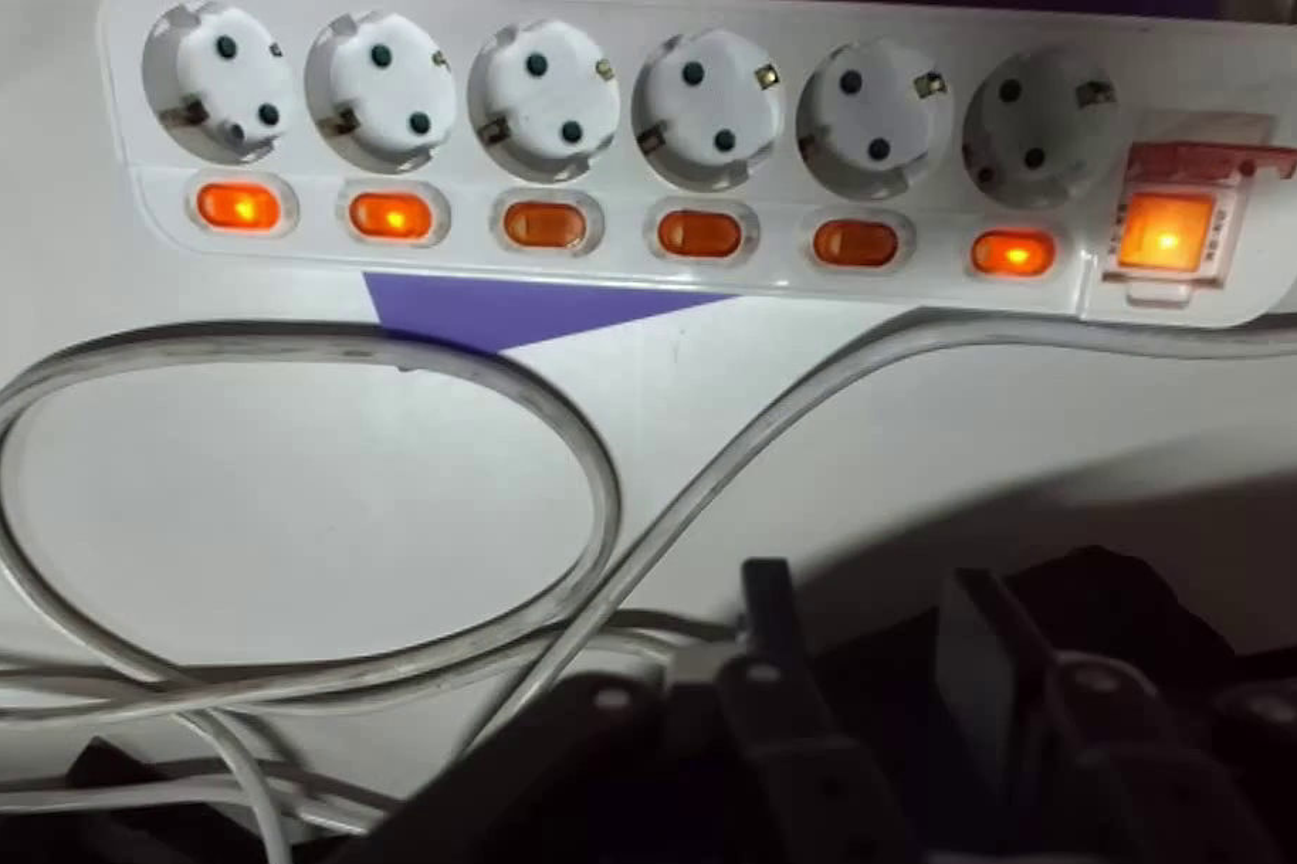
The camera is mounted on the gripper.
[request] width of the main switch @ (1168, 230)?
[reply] 2.3 centimetres
